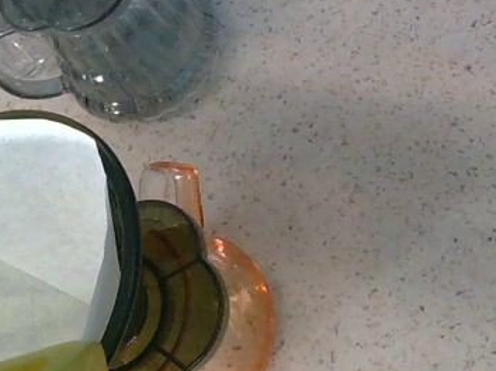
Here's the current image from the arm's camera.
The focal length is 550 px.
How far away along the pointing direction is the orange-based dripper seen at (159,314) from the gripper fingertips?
Approx. 9.6 cm
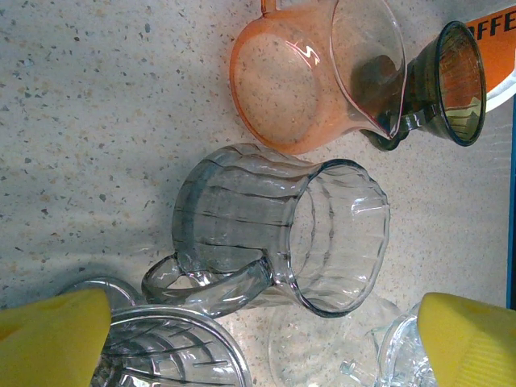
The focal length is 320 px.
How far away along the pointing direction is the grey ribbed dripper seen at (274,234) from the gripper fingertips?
Approx. 4.7 cm
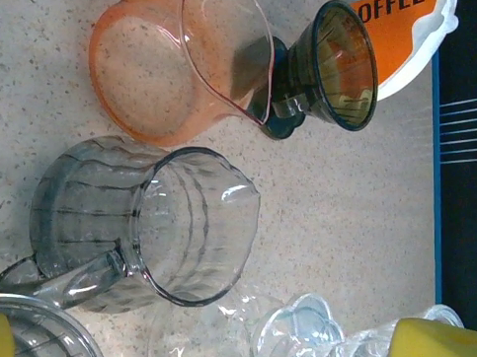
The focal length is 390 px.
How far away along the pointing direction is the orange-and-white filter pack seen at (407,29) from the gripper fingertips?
Approx. 38.2 cm
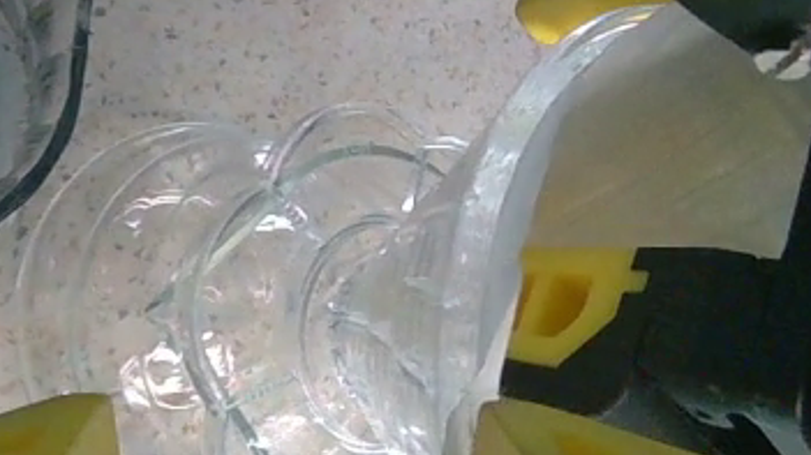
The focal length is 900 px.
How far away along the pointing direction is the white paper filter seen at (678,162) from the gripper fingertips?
Approx. 5.4 cm
